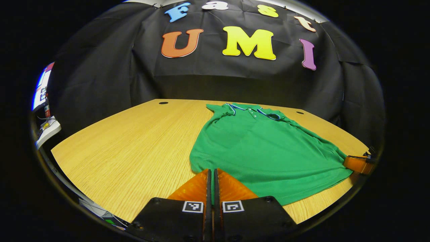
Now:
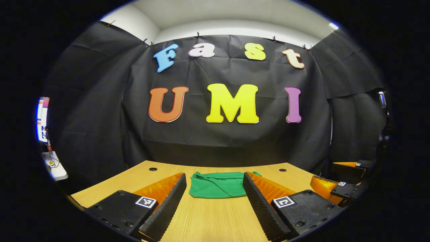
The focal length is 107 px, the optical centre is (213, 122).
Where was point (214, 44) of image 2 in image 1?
[227, 2]
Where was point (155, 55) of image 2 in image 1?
[166, 12]
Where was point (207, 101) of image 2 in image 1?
[223, 38]
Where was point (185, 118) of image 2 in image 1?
[200, 52]
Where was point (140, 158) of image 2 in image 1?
[149, 97]
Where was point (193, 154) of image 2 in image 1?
[208, 87]
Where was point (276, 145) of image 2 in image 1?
[292, 88]
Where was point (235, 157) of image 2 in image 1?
[252, 92]
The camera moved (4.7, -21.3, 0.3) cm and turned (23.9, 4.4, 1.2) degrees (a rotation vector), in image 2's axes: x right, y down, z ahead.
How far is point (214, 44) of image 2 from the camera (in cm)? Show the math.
In image 1: (227, 2)
Lens distortion: too large to triangulate
Depth by eye ≈ 70.0 cm
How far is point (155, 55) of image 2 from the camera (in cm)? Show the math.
In image 1: (166, 12)
Lens distortion: too large to triangulate
Depth by eye ≈ 68.6 cm
